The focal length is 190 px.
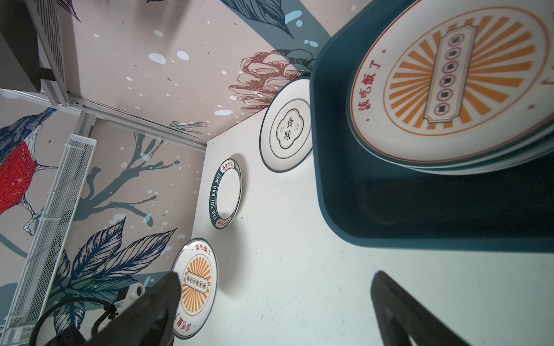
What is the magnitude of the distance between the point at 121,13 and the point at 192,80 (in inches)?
6.17

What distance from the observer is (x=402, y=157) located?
0.183 m

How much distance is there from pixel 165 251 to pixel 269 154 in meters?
0.566

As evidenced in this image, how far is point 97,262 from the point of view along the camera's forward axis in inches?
23.04

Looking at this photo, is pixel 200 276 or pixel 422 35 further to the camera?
pixel 200 276

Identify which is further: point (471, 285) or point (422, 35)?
point (422, 35)

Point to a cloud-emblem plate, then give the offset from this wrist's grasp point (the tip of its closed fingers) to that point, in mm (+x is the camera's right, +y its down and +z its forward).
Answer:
(286, 125), offset (23, -136, 308)

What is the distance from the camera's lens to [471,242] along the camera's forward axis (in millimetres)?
126

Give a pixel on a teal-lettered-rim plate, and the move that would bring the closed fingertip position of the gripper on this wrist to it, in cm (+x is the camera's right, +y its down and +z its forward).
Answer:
(228,193), offset (-13.0, 1.1, 44.7)

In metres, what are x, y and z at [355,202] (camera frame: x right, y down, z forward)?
(0.099, 0.038, 0.243)

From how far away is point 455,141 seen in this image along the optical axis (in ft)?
0.519

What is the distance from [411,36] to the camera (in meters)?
0.210

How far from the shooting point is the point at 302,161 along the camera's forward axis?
33.1 cm

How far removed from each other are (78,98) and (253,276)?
2.244ft

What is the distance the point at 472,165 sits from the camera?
0.495 feet

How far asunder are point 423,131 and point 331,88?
0.139 metres

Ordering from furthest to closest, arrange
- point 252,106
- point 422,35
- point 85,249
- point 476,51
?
point 85,249 → point 252,106 → point 422,35 → point 476,51

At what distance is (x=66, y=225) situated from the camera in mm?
517

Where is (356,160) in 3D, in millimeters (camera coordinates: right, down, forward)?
(108, -12, 262)

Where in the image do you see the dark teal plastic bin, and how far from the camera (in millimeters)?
(359, 195), 247 millimeters
